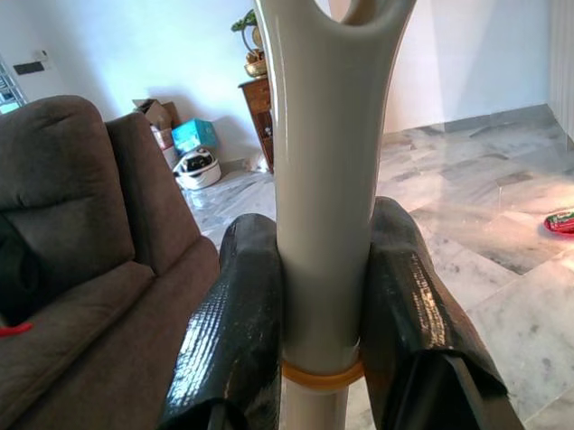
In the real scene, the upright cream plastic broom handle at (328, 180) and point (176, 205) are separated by 91.5 centimeters, point to point.
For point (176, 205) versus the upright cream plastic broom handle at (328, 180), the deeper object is point (176, 205).
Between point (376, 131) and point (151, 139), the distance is 90.9 centimeters.
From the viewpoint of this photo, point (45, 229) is 79.3 centimeters away.
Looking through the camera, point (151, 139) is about 89.2 centimeters away.
